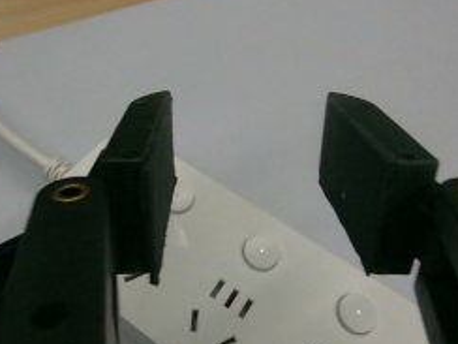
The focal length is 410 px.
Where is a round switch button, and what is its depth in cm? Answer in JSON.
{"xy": [261, 250], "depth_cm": 16.6}
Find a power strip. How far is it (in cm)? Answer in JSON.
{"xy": [259, 303], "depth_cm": 15.4}
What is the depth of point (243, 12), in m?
0.30
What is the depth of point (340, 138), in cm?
9.7
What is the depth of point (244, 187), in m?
0.22
